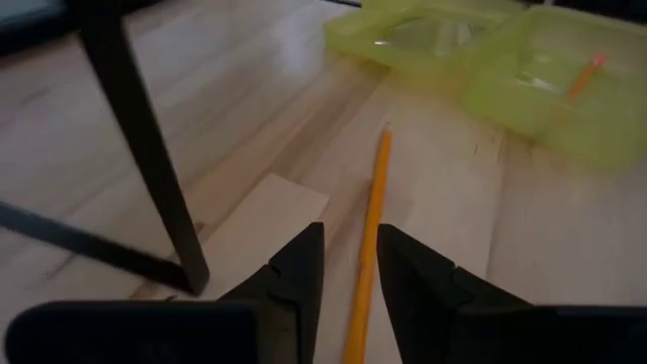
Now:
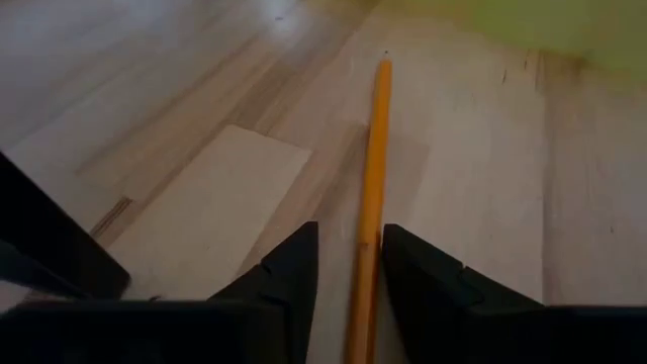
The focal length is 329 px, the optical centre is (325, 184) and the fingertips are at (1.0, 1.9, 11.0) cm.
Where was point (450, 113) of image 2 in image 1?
[432, 175]
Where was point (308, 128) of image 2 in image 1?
[327, 179]
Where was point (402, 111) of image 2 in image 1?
[397, 171]
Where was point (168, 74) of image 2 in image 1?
[225, 128]
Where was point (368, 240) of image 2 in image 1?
[367, 263]
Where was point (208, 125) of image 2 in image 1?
[256, 172]
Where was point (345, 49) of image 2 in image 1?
[356, 116]
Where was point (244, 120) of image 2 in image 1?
[281, 170]
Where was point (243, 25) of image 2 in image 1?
[279, 92]
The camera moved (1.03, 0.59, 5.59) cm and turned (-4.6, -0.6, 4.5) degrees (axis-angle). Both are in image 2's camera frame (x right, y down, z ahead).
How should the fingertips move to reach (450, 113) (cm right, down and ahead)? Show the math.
Same point in image 1: (432, 175)
Lens distortion: small
With the camera's turn undone = (432, 175) rotated by (4.6, 0.6, -4.5) degrees = (434, 140)
Shift in y = 140 − 113 = 27 px
Pixels from centre = 140 − 184 = -44 px
Depth = (focal length × move down − pixels from centre × move ahead) ÷ shift = (329 × 0.59 − (-44) × 5.59) ÷ 27 = (194.11 − (-245.96)) ÷ 27 = 440.07 ÷ 27 = 16.3 cm
Right of the camera = (x − centre x) × depth ÷ focal length = (450 − 325) × 16.3 ÷ 329 = 6.2 cm
Down from the camera = (y − centre y) × depth ÷ focal length = (113 − 184) × 16.3 ÷ 329 = -3.5 cm
From the fingertips = (right, down, depth) − fingertips = (6.2, -3.5, 16.3) − (1.0, 1.9, 11.0) = (5.2, -5.4, 5.3) cm
Between the fingers? no
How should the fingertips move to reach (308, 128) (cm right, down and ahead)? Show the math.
Same point in image 1: (327, 179)
Lens distortion: small
With the camera's turn undone = (327, 179) rotated by (4.6, 0.6, -4.5) degrees = (329, 152)
Shift in y = 152 − 128 = 24 px
Pixels from centre = 152 − 184 = -32 px
Depth = (focal length × move down − pixels from centre × move ahead) ÷ shift = (329 × 0.59 − (-32) × 5.59) ÷ 24 = (194.11 − (-178.88)) ÷ 24 = 372.99 ÷ 24 = 15.5 cm
Right of the camera = (x − centre x) × depth ÷ focal length = (308 − 325) × 15.5 ÷ 329 = -0.8 cm
Down from the camera = (y − centre y) × depth ÷ focal length = (128 − 184) × 15.5 ÷ 329 = -2.6 cm
From the fingertips = (right, down, depth) − fingertips = (-0.8, -2.6, 15.5) − (1.0, 1.9, 11.0) = (-1.8, -4.5, 4.5) cm
Between the fingers? no
